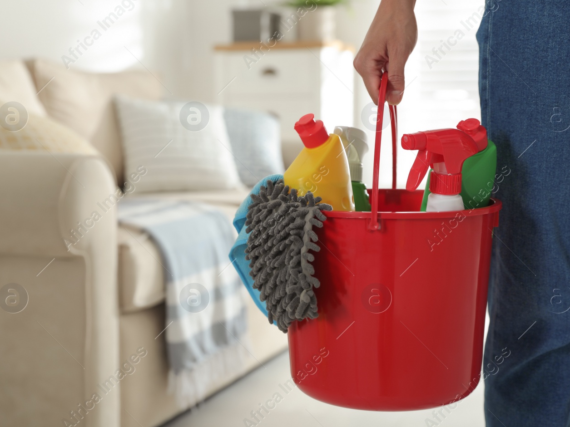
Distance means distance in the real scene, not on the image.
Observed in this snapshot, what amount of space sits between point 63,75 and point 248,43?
1.06m

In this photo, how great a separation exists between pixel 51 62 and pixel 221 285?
0.96m

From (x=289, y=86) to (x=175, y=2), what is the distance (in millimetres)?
795

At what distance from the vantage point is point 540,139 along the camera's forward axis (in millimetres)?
685

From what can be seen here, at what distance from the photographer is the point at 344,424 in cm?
138

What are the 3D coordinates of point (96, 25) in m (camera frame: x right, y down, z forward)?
(-0.74, -0.74, 2.49)

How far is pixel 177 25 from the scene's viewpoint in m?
3.11

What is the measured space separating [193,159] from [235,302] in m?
0.57

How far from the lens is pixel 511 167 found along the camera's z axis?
0.71 meters

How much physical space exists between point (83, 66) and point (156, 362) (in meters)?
1.51

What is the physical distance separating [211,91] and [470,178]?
2612 millimetres

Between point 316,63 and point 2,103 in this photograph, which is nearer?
point 2,103

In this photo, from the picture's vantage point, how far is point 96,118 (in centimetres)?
192

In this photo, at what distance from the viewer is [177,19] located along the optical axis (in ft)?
10.2

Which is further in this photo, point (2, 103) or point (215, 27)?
point (215, 27)

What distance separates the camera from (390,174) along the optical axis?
3.09 m

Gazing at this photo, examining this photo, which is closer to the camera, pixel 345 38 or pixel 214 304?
pixel 214 304

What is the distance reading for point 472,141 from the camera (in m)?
0.65

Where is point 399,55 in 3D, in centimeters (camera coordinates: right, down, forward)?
(13, -17, 69)

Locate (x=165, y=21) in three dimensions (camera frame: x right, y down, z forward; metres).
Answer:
(-0.57, -0.92, 3.00)

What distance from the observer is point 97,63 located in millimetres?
2501

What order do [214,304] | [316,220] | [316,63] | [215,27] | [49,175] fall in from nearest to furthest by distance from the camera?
1. [316,220]
2. [49,175]
3. [214,304]
4. [316,63]
5. [215,27]

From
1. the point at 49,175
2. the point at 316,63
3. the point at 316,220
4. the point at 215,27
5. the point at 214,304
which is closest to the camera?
the point at 316,220
